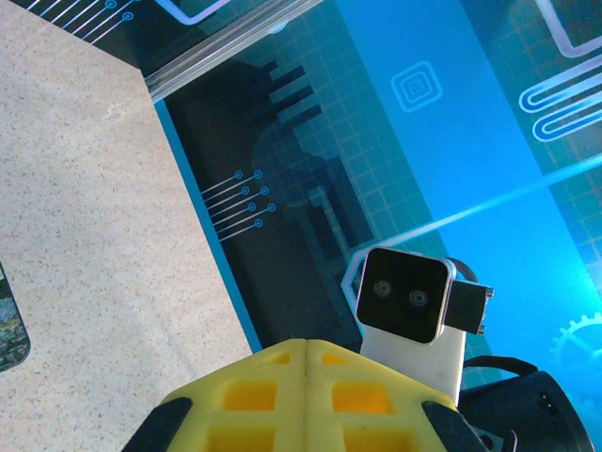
Query: What's the camera's distance to the spot at pixel column 372, row 328?
A. 32.1 cm
B. 91.2 cm
C. 19.0 cm
D. 54.1 cm
Result: C. 19.0 cm
Query: Estimate the camera's range to the spot at pixel column 104, row 311.
A. 30.9 cm
B. 61.9 cm
C. 43.8 cm
Result: C. 43.8 cm
Query: Give me the depth of the spot at pixel column 70, row 349.
A. 61.9 cm
B. 23.2 cm
C. 37.9 cm
D. 101.3 cm
Result: C. 37.9 cm
Query: what depth is the spot at pixel column 15, row 398 at
A. 19.6 cm
B. 31.7 cm
Result: B. 31.7 cm
Query: Give me the depth of the spot at pixel column 379, row 262.
A. 5.5 cm
B. 18.9 cm
C. 10.2 cm
Result: B. 18.9 cm
Query: What's the depth to the spot at pixel column 591, row 263?
A. 13.1 cm
B. 28.0 cm
C. 59.8 cm
Result: C. 59.8 cm
Query: camera to the spot at pixel column 85, row 313 distance pls
A. 41.2 cm
B. 57.7 cm
Result: A. 41.2 cm
